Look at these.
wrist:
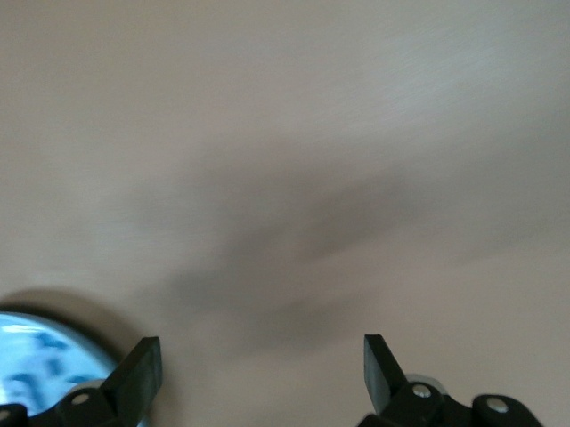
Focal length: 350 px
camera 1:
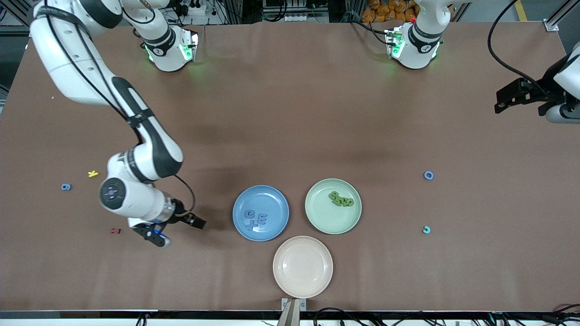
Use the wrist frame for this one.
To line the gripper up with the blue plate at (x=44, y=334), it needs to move 163 mm to the left.
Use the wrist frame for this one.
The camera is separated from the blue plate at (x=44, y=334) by 246 mm.
